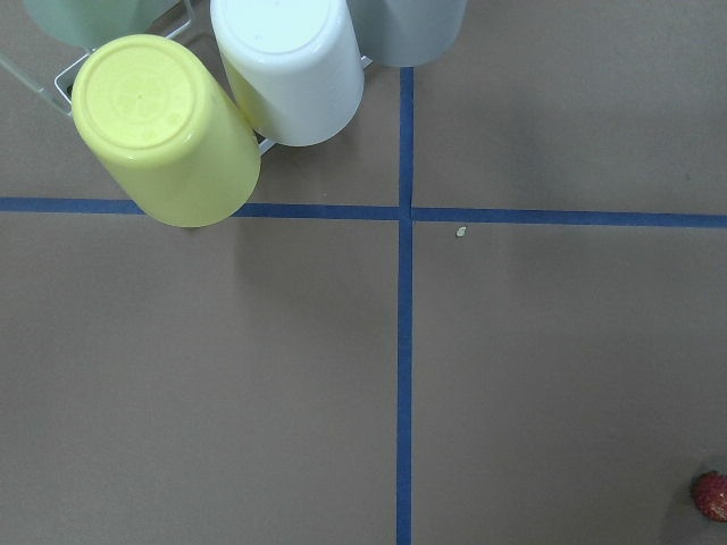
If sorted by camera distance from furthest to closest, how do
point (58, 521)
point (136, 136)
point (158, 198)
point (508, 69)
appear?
point (508, 69) > point (58, 521) > point (158, 198) > point (136, 136)

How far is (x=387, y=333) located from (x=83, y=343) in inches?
8.00

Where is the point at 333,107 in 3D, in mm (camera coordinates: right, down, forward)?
(-15, -85, 266)

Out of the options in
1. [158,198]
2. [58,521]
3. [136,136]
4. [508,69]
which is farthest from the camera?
[508,69]

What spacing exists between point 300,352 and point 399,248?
0.098 m

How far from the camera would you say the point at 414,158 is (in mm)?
374

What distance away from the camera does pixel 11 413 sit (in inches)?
13.58

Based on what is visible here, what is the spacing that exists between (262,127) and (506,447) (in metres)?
0.255

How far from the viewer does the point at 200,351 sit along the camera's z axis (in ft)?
1.160

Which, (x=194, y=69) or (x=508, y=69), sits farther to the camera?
(x=508, y=69)

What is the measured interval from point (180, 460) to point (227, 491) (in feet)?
0.122

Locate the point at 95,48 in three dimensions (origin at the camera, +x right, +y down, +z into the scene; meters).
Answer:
(-0.150, -0.127, 0.295)

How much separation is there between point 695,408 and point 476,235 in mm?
191

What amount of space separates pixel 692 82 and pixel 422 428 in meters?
0.320

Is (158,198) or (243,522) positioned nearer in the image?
(158,198)

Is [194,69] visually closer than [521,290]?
Yes

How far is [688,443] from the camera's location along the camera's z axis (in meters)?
0.358

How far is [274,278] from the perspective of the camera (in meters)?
0.361

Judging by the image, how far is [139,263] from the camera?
359 millimetres

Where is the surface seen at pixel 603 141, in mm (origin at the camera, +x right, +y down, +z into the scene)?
(172, -97, 380)

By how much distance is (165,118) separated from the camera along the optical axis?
0.209 meters

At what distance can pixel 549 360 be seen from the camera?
361 millimetres

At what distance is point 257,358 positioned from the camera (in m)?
0.355
